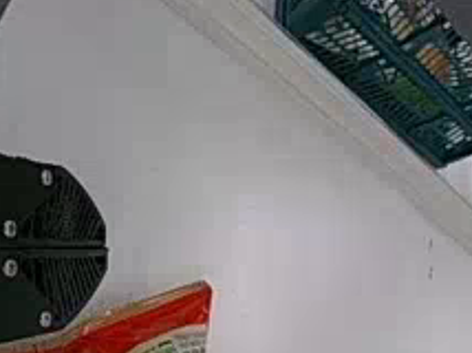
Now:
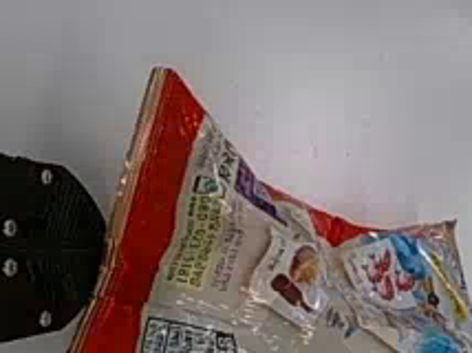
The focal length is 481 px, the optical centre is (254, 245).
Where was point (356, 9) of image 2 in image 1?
[290, 237]
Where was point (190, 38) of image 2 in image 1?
[116, 276]
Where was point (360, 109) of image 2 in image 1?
[276, 337]
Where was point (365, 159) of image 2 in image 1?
out of view
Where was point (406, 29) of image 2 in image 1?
[336, 254]
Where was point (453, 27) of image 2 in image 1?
[381, 249]
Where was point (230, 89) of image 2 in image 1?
hidden
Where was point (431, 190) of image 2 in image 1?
out of view
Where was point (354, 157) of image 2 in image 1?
out of view
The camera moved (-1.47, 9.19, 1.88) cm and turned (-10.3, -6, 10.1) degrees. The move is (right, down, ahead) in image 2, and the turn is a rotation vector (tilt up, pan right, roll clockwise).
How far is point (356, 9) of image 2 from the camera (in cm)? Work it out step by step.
Match in image 1: (290, 237)
Lens distortion: small
Without the rotation = (290, 237) rotated by (10.3, 6, -10.1) degrees = (333, 138)
Disparity in y = 138 - 9 = 129 px
Pixels from centre = 138 - 245 = -107 px
Depth = (focal length × move down - pixels from centre × move ahead) / disparity = (481 × 9.19 - (-107) × 1.88) / 129 = (4420.39 - (-201.16)) / 129 = 4621.55 / 129 = 35.8 cm
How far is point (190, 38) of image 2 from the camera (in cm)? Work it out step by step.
Match in image 1: (116, 276)
Lens distortion: small
Without the rotation = (116, 276) rotated by (10.3, 6, -10.1) degrees = (169, 209)
Disparity in y = 209 - 38 = 171 px
Pixels from centre = 209 - 245 = -36 px
Depth = (focal length × move down - pixels from centre × move ahead) / disparity = (481 × 9.19 - (-36) × 1.88) / 171 = (4420.39 - (-67.68)) / 171 = 4488.07 / 171 = 26.2 cm
